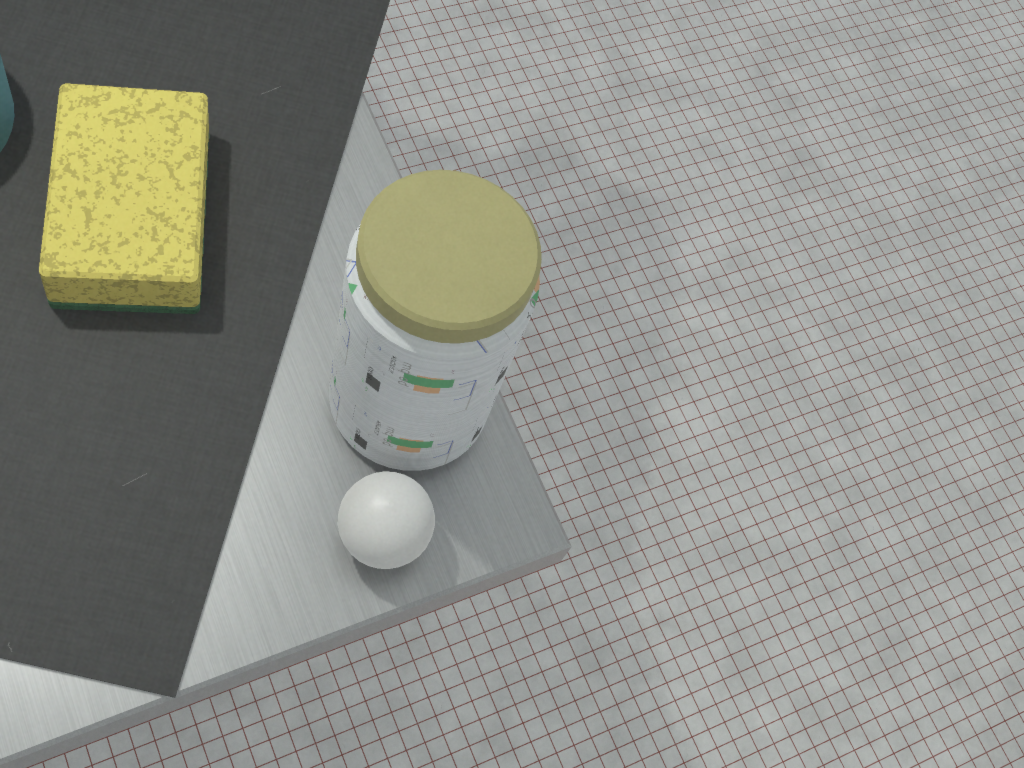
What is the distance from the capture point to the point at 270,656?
1.781 feet

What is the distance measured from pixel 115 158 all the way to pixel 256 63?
11.4 cm

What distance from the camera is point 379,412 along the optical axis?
53.4cm

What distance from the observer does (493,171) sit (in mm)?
1670

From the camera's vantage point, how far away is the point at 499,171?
65.81 inches

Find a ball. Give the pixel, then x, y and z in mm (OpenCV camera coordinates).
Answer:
(386, 520), at (-53, 58, 534)

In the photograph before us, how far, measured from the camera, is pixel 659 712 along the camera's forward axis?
4.609 ft

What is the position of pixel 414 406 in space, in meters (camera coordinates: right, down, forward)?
(-0.040, 0.009, 0.519)

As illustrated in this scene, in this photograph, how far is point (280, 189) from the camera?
25.17 inches

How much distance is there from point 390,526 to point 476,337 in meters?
0.107

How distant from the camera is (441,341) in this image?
18.55 inches

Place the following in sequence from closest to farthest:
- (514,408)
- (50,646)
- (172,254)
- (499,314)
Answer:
1. (499,314)
2. (50,646)
3. (172,254)
4. (514,408)

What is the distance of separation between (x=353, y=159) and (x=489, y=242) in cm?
20.3

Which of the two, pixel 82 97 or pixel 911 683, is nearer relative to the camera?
pixel 82 97

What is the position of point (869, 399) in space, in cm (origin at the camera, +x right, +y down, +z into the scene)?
(46.4, 2.0, 163.0)

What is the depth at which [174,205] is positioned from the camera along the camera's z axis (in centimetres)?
58.5

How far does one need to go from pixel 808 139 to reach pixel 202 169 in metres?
1.349

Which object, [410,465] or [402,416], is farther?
[410,465]
